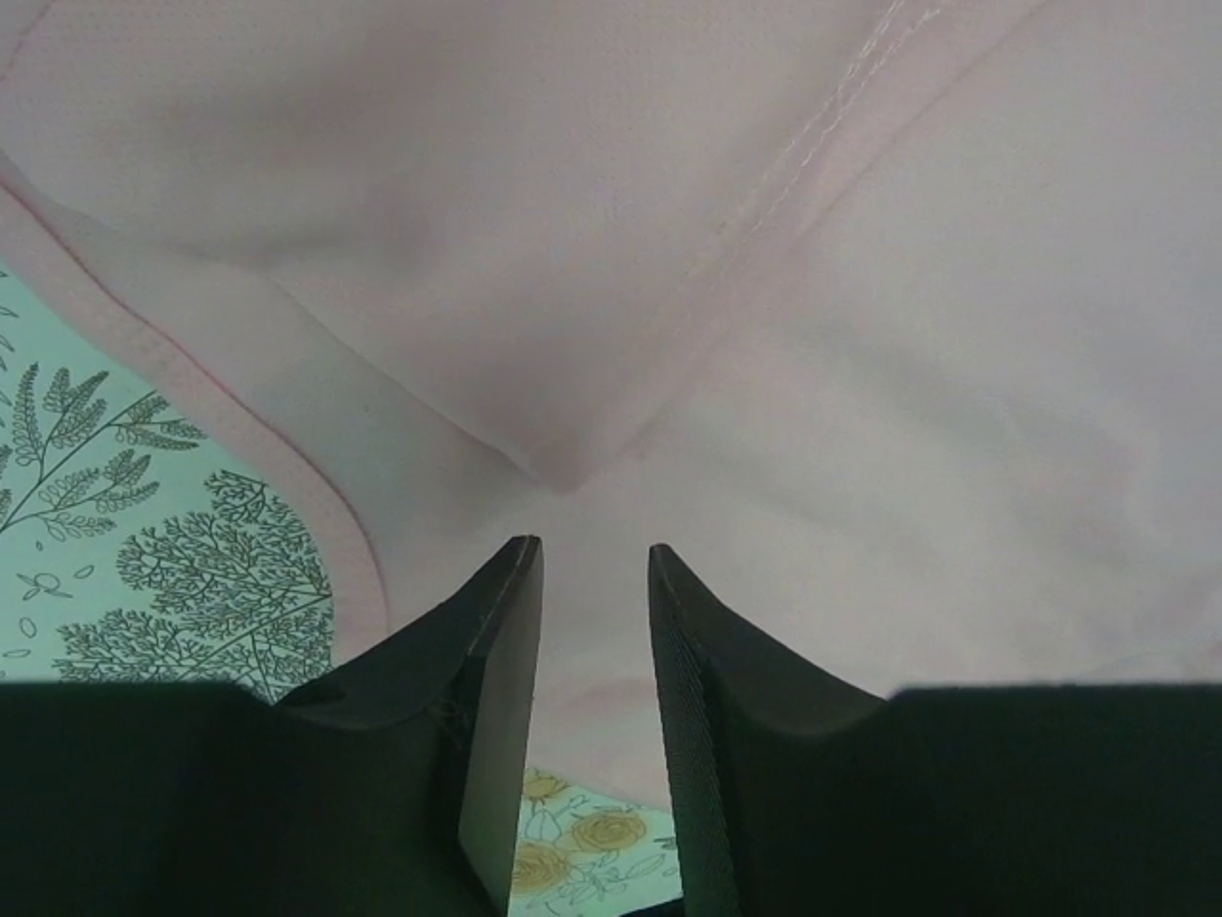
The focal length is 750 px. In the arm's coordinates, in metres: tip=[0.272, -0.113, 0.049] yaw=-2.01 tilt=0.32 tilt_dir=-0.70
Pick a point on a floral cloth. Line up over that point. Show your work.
Floral cloth: pixel (155, 562)
Going straight down, the gripper lands at: (578, 462)
Gap right in the picture ~ -0.108 m
Gap up in the picture ~ -0.026 m
Picture right, in the arm's axes = (cos(yaw), sin(yaw)) = (cos(-2.01), sin(-2.01)) = (-0.425, -0.905)
Picture up, in the arm's axes = (-sin(yaw), cos(yaw)) = (0.905, -0.425)
Move = gap right * picture right + gap up * picture up = -0.108 * (-0.425, -0.905) + (-0.026) * (0.905, -0.425) = (0.022, 0.109) m
New position = tip + move = (0.272, -0.113) + (0.022, 0.109) = (0.294, -0.004) m
Length of the move = sqrt(0.022**2 + 0.109**2) = 0.111 m
Already lined up (within 0.02 m)? 0.111 >= 0.02, so no
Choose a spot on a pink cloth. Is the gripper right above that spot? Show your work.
Pink cloth: pixel (825, 295)
Going straight down, the gripper lands at: (578, 462)
Gap right in the picture ~ 0.052 m
Gap up in the picture ~ 0.041 m
Picture right, in the arm's axes = (cos(yaw), sin(yaw)) = (cos(-2.01), sin(-2.01)) = (-0.425, -0.905)
Picture up, in the arm's axes = (-sin(yaw), cos(yaw)) = (0.905, -0.425)
Move = gap right * picture right + gap up * picture up = 0.052 * (-0.425, -0.905) + 0.041 * (0.905, -0.425) = (0.015, -0.064) m
New position = tip + move = (0.272, -0.113) + (0.015, -0.064) = (0.287, -0.177) m
Length of the move = sqrt(0.015**2 + (-0.064)**2) = 0.066 m
Lined up (within 0.02 m)? 0.066 >= 0.02, so no
